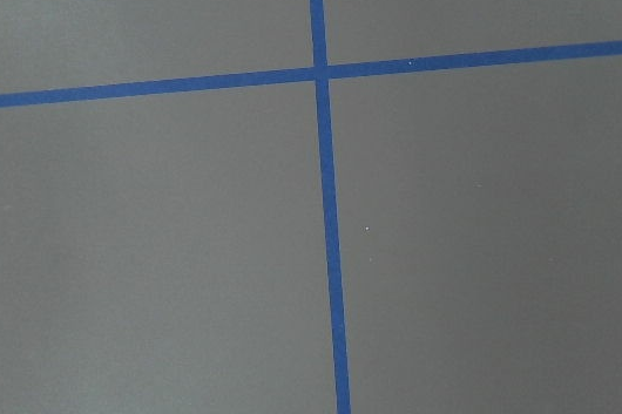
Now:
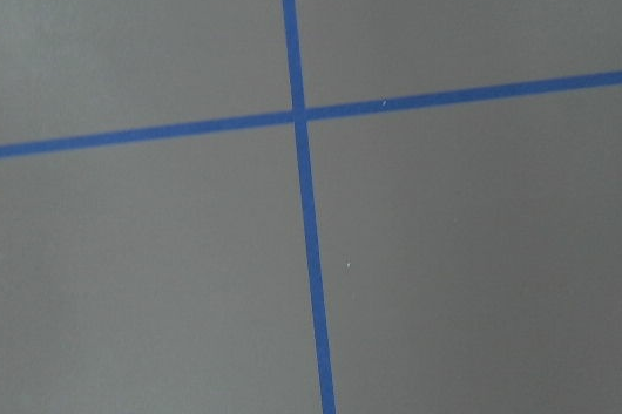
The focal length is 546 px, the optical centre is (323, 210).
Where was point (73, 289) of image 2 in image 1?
[81, 246]
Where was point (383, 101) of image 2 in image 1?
[409, 61]
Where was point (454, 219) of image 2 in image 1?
[478, 187]
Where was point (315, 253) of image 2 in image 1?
[332, 217]
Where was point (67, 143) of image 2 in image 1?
[77, 95]
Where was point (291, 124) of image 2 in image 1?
[312, 82]
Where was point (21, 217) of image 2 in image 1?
[29, 170]
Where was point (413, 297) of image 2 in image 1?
[432, 265]
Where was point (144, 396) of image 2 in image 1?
[152, 358]
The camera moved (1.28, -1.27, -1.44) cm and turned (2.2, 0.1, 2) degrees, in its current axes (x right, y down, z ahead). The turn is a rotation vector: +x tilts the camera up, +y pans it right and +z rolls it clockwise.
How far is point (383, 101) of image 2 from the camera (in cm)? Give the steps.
Match in image 1: (409, 61)
Lens distortion: small
Without the rotation = (409, 61) rotated by (-2.2, -0.1, -2) degrees = (402, 80)
Disparity in y = 80 - 101 = -21 px
Pixels from centre = 80 - 210 = -130 px
Depth = (focal length * move down - pixels from centre * move ahead) / disparity = (546 * (-1.27) - (-130) * (-1.44)) / (-21) = (-693.42 - 187.2) / (-21) = -880.62 / (-21) = 41.9 cm
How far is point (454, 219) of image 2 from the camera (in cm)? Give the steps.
Match in image 1: (478, 187)
Lens distortion: small
Without the rotation = (478, 187) rotated by (-2.2, -0.1, -2) degrees = (476, 203)
Disparity in x = 476 - 454 = 22 px
Pixels from centre = 476 - 323 = 153 px
Depth = (focal length * move right - pixels from centre * move ahead) / disparity = (546 * 1.28 - 153 * (-1.44)) / 22 = (698.88 - (-220.32)) / 22 = 919.2 / 22 = 41.8 cm
